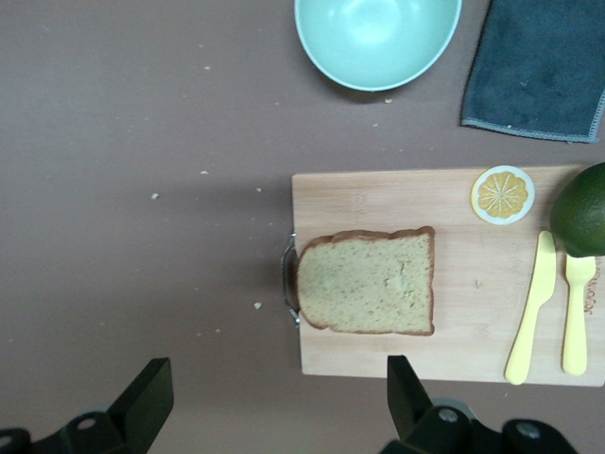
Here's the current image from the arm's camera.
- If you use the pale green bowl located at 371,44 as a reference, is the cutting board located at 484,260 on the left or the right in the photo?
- right
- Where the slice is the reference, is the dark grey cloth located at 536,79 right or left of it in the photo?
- right
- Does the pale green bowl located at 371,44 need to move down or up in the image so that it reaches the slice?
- down
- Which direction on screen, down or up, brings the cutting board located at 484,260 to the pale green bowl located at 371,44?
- up
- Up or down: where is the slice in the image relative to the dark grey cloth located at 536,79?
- down
